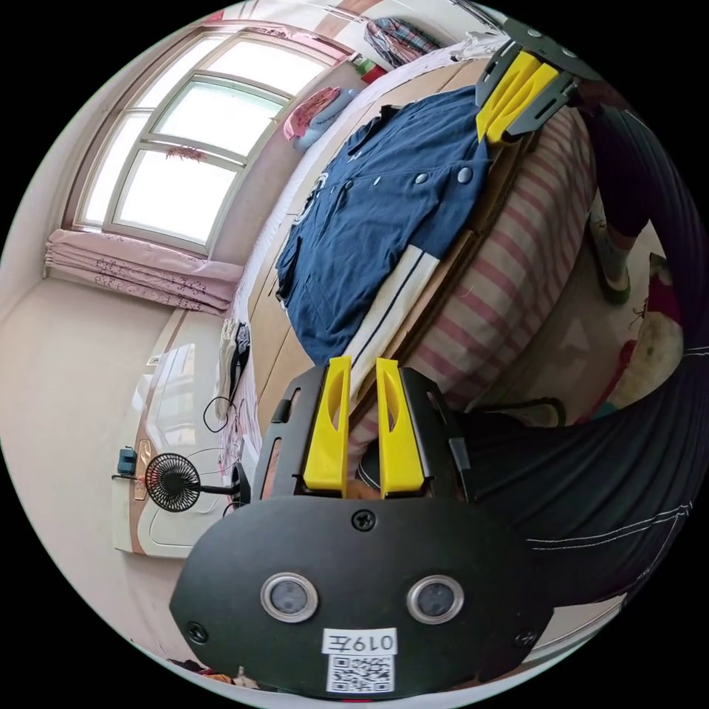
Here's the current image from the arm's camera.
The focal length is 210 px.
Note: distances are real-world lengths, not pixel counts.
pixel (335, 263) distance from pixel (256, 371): 45.7 cm
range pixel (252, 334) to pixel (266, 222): 145.7 cm
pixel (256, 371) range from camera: 61.2 cm
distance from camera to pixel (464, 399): 28.4 cm
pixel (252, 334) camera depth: 79.0 cm
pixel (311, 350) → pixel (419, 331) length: 16.2 cm
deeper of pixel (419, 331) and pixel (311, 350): Pixel (311, 350)
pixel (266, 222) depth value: 157.3 cm
